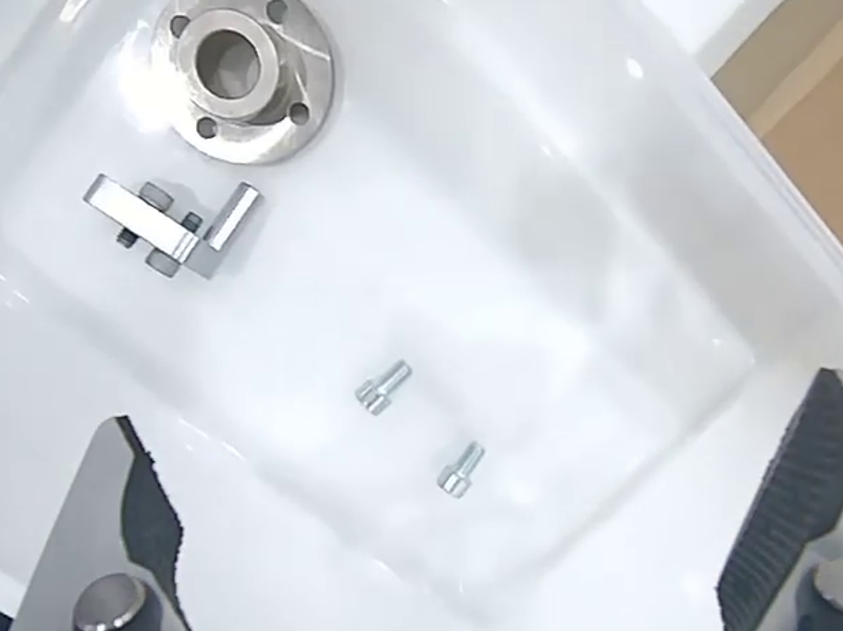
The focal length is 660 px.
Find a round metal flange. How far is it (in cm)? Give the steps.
Pixel: (249, 51)
Opposite edges: (181, 86), (329, 41)
Span in pixels = √((329 − 181)² + (86 − 41)²) = 155 px
Actual span ≈ 5.0 cm
Distance from the camera = focal length × actual span ÷ span in pixels = 660 × 5.0 ÷ 155 = 21.3 cm
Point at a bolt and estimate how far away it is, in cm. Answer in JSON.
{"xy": [456, 479], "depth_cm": 26.9}
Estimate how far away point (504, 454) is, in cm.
27.0
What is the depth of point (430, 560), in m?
0.28
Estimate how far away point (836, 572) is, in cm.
7.7
